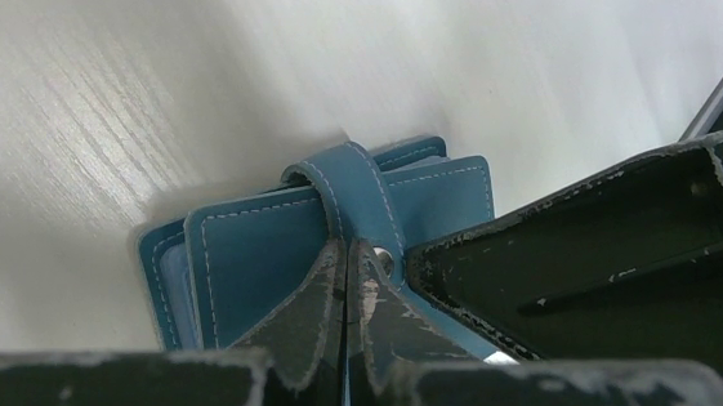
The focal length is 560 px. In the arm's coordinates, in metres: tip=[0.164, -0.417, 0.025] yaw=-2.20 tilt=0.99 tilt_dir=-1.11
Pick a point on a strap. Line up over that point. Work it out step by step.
Strap: at (343, 174)
Spot straight below the gripper: (310, 242)
Error right in the picture ≈ -0.003 m
Error up in the picture ≈ 0.020 m
Picture right, in the arm's axes = (cos(yaw), sin(yaw)) = (cos(-2.20), sin(-2.20)) = (-0.589, -0.808)
Picture up, in the arm's axes = (-sin(yaw), cos(yaw)) = (0.808, -0.589)
Move = error right · picture right + error up · picture up = -0.003 · (-0.589, -0.808) + 0.020 · (0.808, -0.589) = (0.018, -0.009) m
Target = tip + move = (0.164, -0.417) + (0.018, -0.009) = (0.182, -0.426) m
Length of the move = √(0.018² + (-0.009)²) = 0.02012 m
Lined up before moving (within 0.02 m)? 0.02012 ≥ 0.02, so no
